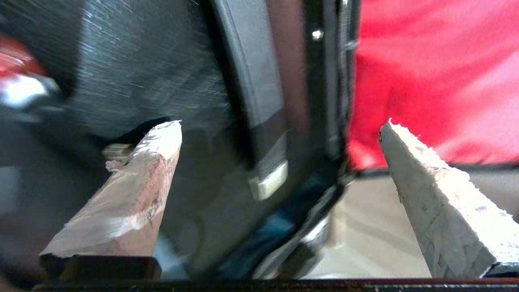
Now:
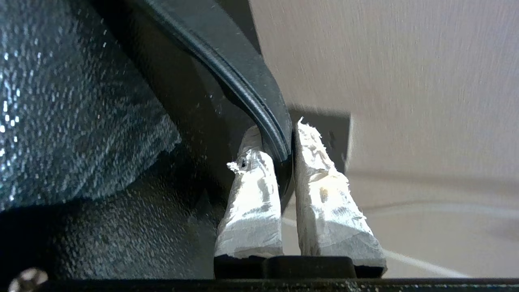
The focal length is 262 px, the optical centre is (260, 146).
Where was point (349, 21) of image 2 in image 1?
out of view
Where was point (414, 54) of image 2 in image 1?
out of view
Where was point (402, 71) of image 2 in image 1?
out of view
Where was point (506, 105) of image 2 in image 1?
out of view
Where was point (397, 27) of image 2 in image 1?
out of view
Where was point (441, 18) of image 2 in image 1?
out of view
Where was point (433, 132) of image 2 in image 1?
out of view
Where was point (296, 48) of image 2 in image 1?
out of view
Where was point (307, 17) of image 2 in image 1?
out of view
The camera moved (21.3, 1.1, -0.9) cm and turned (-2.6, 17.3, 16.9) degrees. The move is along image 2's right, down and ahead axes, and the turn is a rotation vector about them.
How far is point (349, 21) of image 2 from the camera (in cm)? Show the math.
Same point in image 1: out of view, so can't triangulate
Depth ≈ 24.4 cm
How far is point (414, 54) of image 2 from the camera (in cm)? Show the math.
Same point in image 1: out of view, so can't triangulate
Depth ≈ 24.8 cm
